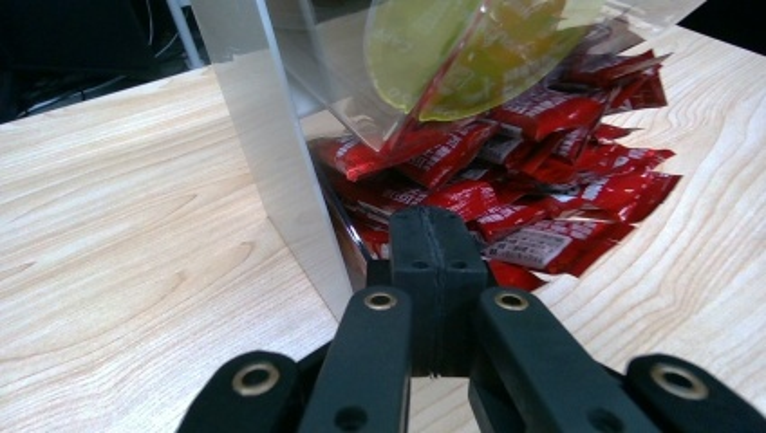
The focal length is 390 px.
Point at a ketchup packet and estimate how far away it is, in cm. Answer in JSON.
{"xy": [553, 248], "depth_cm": 11.4}
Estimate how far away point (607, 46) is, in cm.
12.2
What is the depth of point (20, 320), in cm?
21.0
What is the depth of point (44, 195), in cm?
27.2
